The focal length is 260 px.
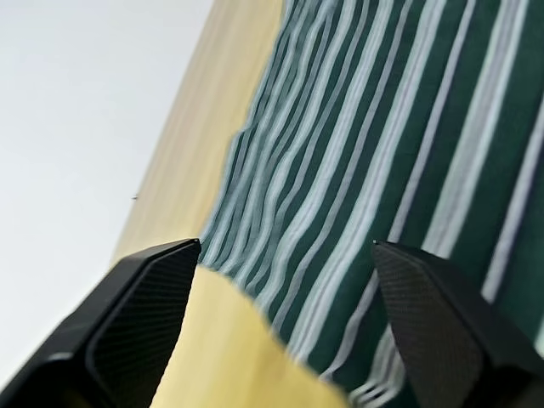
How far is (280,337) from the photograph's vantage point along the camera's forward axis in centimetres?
13.9

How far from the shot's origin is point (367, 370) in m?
0.10

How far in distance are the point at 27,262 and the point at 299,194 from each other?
2.416 ft

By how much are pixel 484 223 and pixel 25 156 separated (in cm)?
79.5

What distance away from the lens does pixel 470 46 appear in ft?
0.35

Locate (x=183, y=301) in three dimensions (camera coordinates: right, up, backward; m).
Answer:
(-0.031, -0.027, -0.085)

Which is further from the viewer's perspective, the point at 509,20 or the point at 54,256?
the point at 54,256

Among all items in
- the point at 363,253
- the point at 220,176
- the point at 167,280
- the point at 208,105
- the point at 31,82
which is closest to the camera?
the point at 167,280

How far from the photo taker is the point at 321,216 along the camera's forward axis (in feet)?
0.47

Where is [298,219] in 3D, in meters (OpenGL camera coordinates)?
(0.014, 0.001, -0.158)

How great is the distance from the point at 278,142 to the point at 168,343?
17.0cm

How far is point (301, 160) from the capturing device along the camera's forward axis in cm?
17.6

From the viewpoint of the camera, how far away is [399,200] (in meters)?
0.11

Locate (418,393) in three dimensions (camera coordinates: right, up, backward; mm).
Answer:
(37, -44, -66)

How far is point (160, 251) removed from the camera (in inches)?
3.01

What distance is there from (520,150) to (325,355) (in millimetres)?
107

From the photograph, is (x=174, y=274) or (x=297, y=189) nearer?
(x=174, y=274)

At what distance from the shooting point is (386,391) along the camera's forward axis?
0.09 metres

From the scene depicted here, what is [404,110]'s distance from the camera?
4.95 inches

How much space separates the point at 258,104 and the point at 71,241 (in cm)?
63.0

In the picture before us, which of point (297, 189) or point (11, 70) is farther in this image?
point (11, 70)

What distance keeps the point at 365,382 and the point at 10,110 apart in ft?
2.62

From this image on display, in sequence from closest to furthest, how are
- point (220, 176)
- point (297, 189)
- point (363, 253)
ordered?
1. point (363, 253)
2. point (297, 189)
3. point (220, 176)
